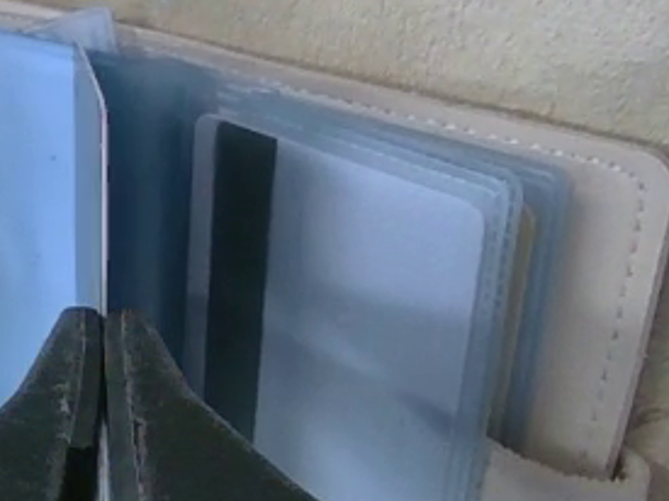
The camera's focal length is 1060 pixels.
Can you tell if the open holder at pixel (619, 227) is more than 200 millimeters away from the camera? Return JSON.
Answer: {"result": false}
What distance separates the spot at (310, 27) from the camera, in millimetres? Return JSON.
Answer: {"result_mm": 162}
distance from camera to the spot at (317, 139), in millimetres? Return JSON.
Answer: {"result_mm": 153}
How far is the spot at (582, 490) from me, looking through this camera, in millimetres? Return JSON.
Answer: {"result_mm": 150}
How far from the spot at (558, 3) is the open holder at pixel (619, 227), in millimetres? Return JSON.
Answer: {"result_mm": 29}
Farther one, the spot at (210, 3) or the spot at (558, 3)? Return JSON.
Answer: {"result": "spot at (210, 3)"}
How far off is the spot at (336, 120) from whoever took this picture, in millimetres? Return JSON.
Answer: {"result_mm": 157}
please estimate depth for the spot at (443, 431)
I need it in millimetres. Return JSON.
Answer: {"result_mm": 151}
